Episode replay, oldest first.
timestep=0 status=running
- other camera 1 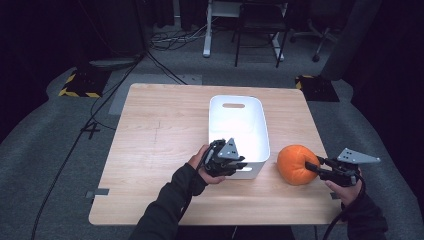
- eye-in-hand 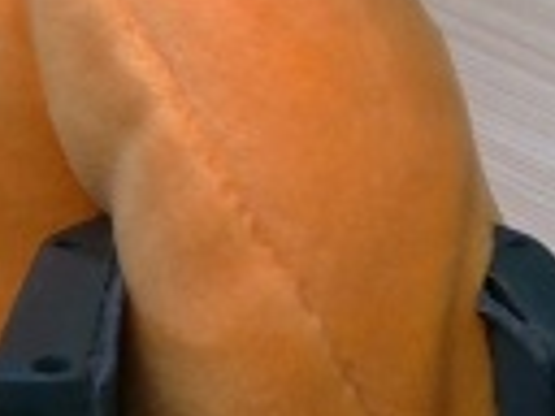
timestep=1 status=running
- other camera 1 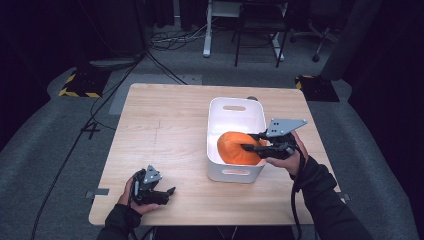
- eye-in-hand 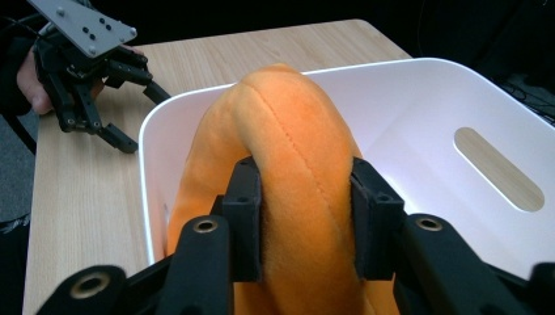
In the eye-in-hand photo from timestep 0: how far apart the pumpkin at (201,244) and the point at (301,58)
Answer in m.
roughly 0.018 metres
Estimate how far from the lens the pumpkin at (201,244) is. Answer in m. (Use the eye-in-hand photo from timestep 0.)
About 0.076 metres.
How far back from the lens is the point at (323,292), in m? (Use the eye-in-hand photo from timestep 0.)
Looks like 0.076 metres.
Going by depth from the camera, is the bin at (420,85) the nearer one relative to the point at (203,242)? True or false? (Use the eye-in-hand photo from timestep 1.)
False
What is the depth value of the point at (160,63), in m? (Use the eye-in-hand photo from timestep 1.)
0.440 metres or so.
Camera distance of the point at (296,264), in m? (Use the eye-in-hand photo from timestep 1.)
The point at (296,264) sits about 0.078 metres away.
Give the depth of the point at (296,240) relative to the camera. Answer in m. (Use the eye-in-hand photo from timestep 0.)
The camera is 0.076 metres from the point at (296,240).
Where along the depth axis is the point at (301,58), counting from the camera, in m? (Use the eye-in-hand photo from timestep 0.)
The camera is 0.080 metres from the point at (301,58).
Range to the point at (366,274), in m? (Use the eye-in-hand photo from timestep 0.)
I'd estimate 0.077 metres.
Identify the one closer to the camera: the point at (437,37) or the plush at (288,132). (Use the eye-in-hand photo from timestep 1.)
the plush at (288,132)
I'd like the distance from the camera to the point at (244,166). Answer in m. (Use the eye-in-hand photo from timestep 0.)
0.077 metres from the camera.
